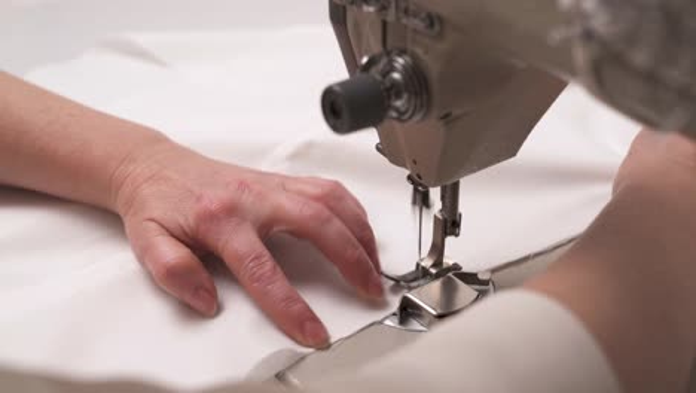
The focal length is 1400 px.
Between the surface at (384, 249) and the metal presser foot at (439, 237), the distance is 5.0 cm.
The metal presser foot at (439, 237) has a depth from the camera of 65.9 cm.
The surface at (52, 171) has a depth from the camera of 71.7 cm.
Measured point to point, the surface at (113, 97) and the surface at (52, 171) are 13.0 cm apart.
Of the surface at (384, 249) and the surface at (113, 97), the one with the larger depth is the surface at (113, 97).
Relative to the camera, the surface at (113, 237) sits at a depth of 70.3 cm.
